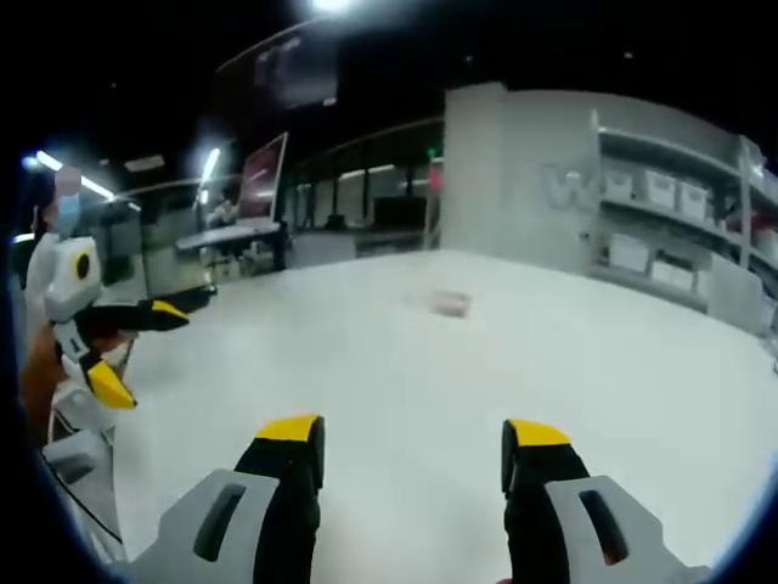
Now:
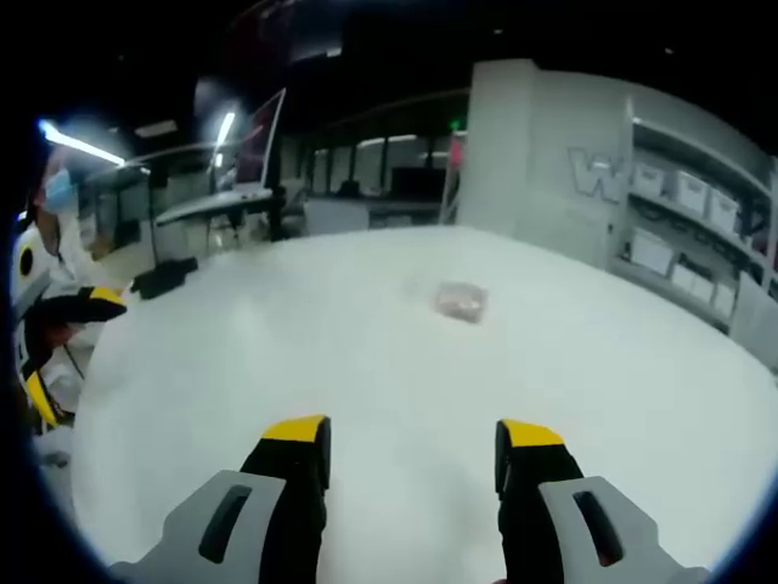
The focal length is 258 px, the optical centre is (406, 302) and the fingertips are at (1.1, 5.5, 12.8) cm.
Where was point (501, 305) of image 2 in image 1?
[484, 308]
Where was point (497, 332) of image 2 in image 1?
[484, 334]
